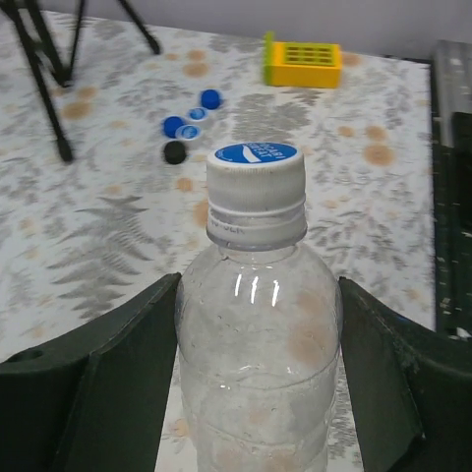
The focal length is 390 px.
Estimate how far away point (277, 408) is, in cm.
12.2
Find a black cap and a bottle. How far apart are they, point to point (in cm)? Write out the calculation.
Black cap: at (174, 151), depth: about 45.8 cm
Bottle: at (259, 300), depth: about 11.7 cm
Difference in the image plane: about 16.1 cm
Depth difference = 45.8 - 11.7 = 34.1 cm
Straight-line distance = sqrt(difference in the image plane^2 + depth difference^2) = sqrt(16.1^2 + 34.1^2) = 37.7 cm
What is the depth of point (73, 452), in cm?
6.9
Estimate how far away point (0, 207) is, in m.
0.419
